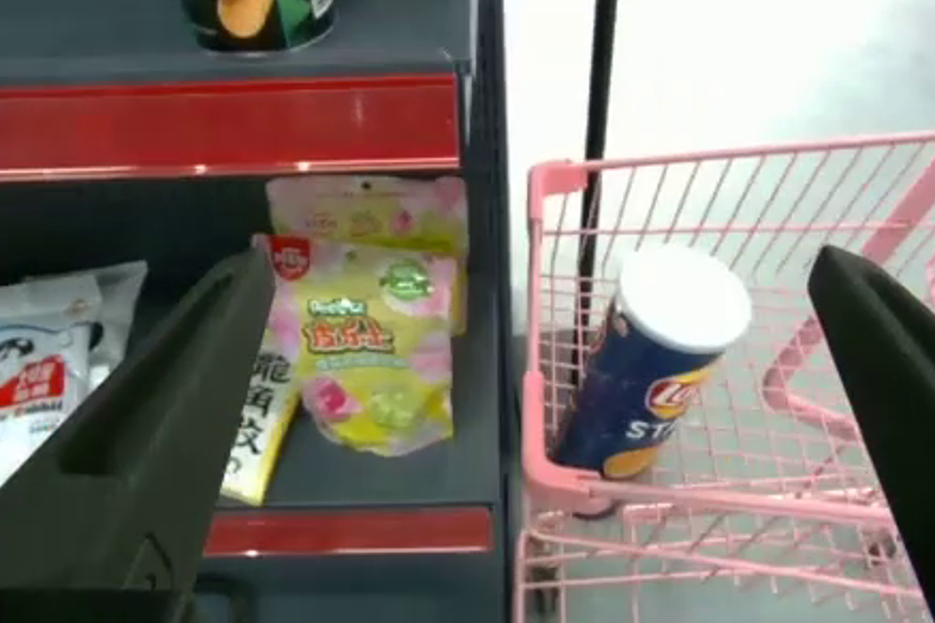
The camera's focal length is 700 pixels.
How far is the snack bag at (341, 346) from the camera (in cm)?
61.0
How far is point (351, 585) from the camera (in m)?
0.957
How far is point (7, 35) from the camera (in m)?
0.325
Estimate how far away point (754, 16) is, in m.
2.190
